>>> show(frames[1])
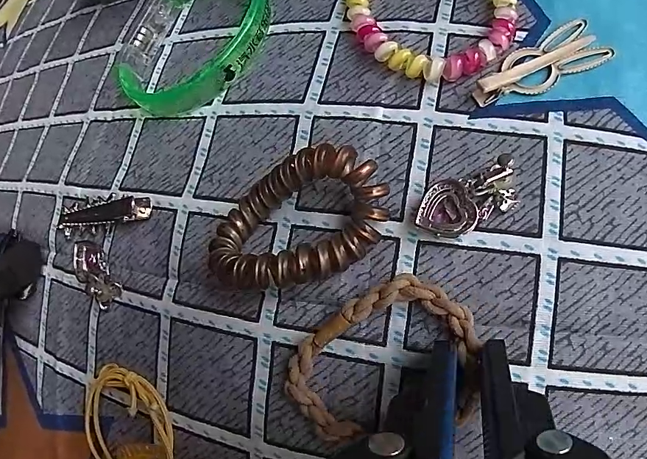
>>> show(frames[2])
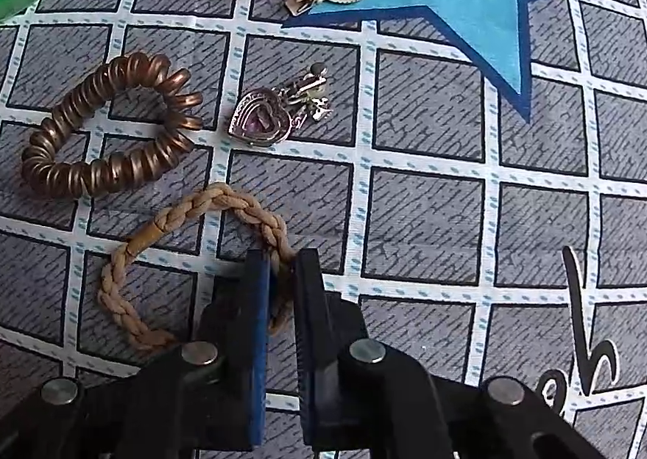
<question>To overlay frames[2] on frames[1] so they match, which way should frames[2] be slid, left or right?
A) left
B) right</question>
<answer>B) right</answer>
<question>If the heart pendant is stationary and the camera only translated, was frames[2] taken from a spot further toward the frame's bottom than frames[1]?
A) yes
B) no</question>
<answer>A) yes</answer>
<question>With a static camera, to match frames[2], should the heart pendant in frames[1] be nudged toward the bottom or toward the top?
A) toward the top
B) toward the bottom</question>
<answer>A) toward the top</answer>
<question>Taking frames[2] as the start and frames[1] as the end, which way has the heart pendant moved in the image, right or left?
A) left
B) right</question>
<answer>B) right</answer>
